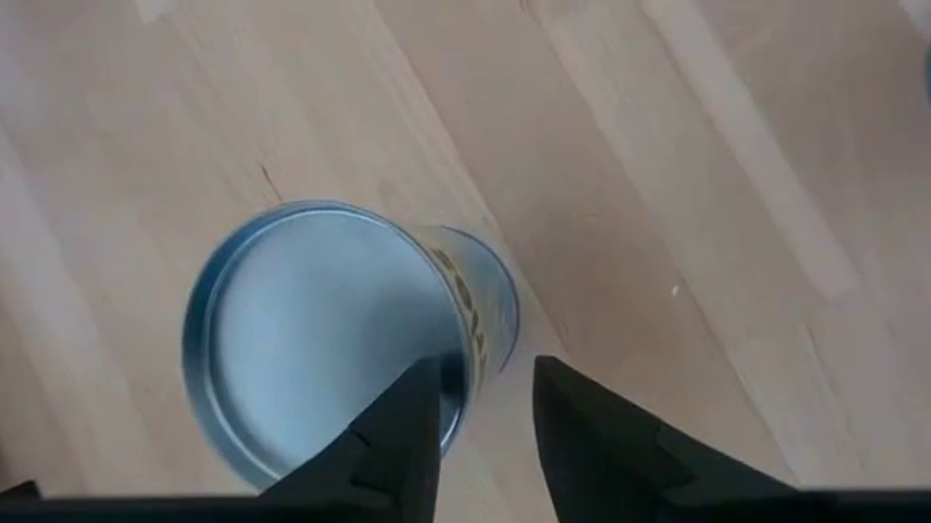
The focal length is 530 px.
**Question:** The distance from the gripper fingertips to the can at pixel (335, 295) is what in m? Leave out the unit.
**Answer:** 0.038

